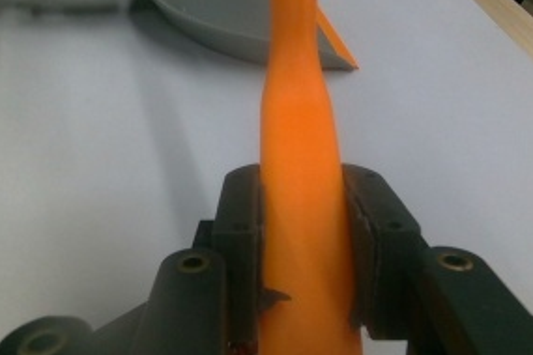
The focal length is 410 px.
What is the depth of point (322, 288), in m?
0.082
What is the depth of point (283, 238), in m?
0.087
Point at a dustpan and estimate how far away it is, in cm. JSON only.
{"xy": [227, 8], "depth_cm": 32.8}
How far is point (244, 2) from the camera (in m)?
0.337
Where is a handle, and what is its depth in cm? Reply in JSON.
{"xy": [300, 109], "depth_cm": 9.5}
